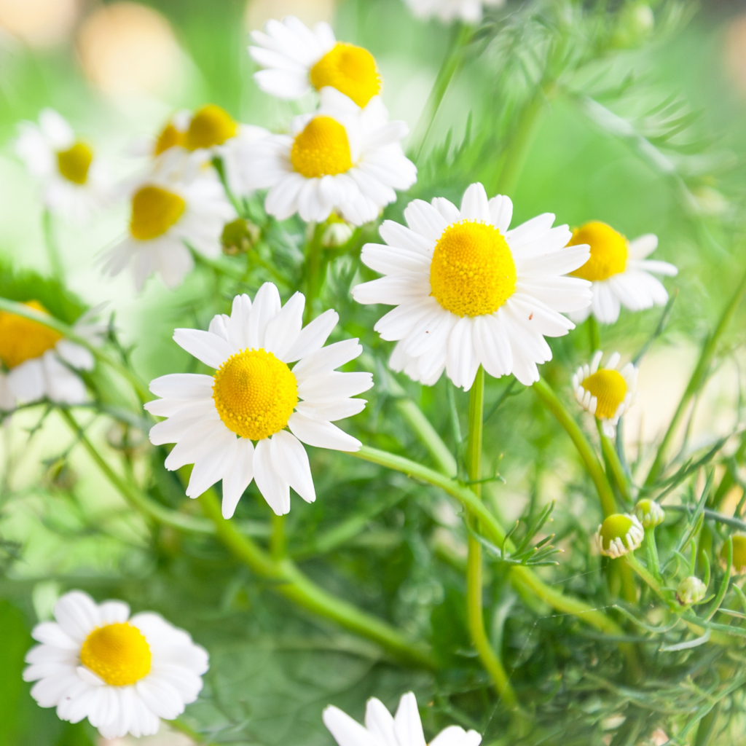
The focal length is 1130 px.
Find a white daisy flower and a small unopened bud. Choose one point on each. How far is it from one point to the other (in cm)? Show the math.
White daisy flower: pixel (473, 288), depth: about 11.5 cm
Small unopened bud: pixel (619, 535), depth: about 11.6 cm
Difference across the image: about 2.9 cm
Depth difference = 11.6 - 11.5 = 0.1 cm
Total distance = sqrt(difference across the image^2 + depth difference^2) = sqrt(2.9^2 + 0.1^2) = 2.9 cm
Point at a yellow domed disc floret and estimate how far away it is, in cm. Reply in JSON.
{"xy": [472, 269], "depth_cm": 11.4}
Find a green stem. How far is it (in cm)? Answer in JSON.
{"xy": [475, 551], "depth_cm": 12.7}
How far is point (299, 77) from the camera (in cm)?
14.5
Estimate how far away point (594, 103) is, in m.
0.171
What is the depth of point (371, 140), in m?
0.134
